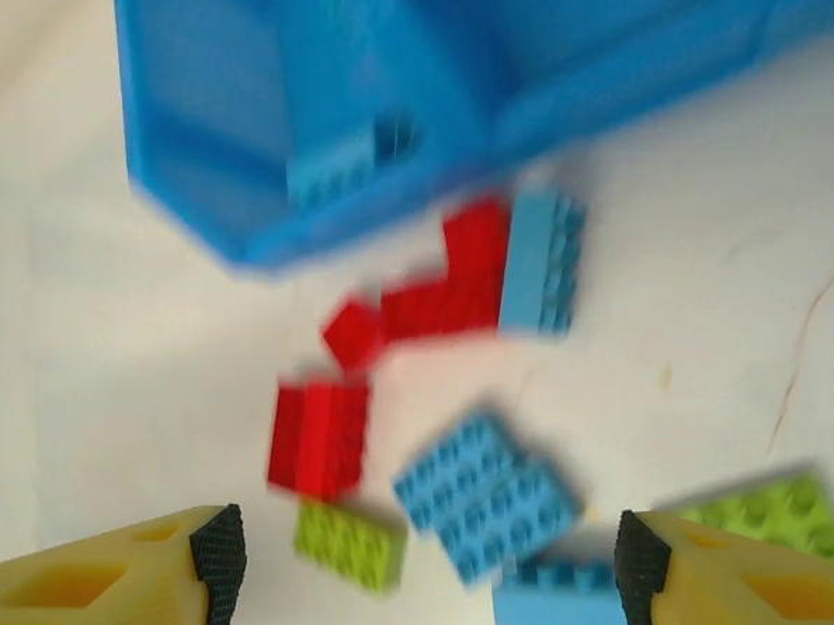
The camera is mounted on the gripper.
[request] Compute the displacement from the fingertips to the small green lego seen at <361, 548> in the end-effector frame.
[reply] You'd move 1.4 in left, 6.2 in down and 5.5 in forward.
[request] How far forward until the jaws are level with the blue brick seen at <567, 600>?
[reply] Roughly 3.2 in.
[request] What's the forward offset of the blue tray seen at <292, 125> from the fingertips along the tool axis?
[reply] Around 12.6 in to go.
